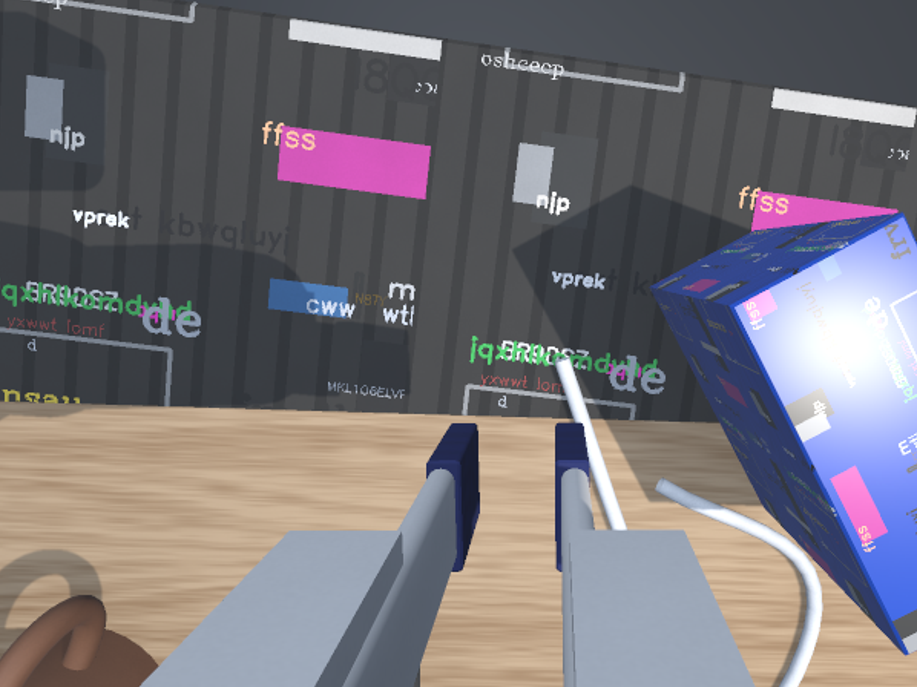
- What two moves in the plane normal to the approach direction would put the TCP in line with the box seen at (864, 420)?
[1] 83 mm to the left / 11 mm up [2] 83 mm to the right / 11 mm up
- 2
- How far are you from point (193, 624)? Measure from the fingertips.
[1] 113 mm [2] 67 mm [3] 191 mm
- 3
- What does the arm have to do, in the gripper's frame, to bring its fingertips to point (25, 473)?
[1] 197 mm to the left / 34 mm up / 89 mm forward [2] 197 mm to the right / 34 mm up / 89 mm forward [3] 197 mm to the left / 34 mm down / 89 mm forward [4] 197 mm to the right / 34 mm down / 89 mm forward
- 3
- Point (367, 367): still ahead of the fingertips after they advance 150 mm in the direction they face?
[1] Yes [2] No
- 2
